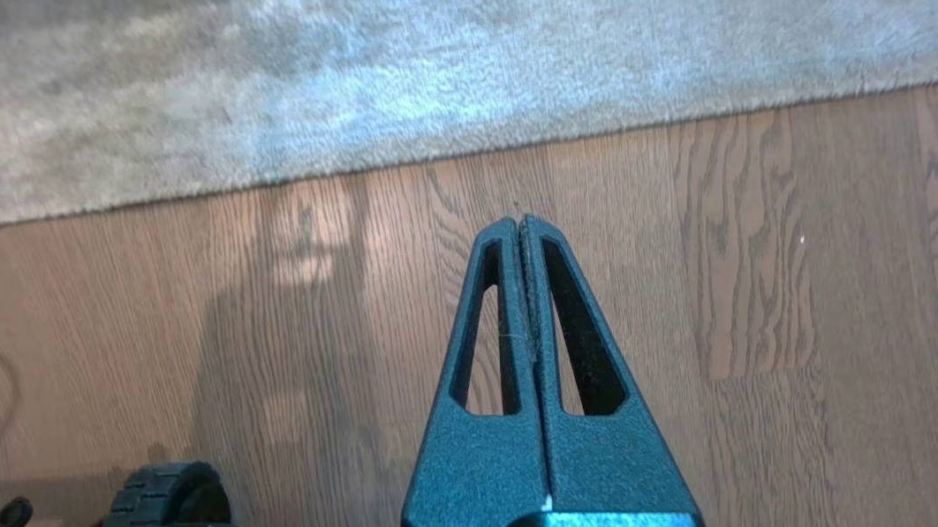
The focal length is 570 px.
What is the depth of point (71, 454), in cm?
62.0
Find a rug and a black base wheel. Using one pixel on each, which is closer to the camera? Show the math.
Rug: at (185, 67), depth ≈ 58.8 cm
Black base wheel: at (170, 493), depth ≈ 51.3 cm
Depths: 51.3 < 58.8
Answer: black base wheel
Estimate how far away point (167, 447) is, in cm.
61.5
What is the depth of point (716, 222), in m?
0.581
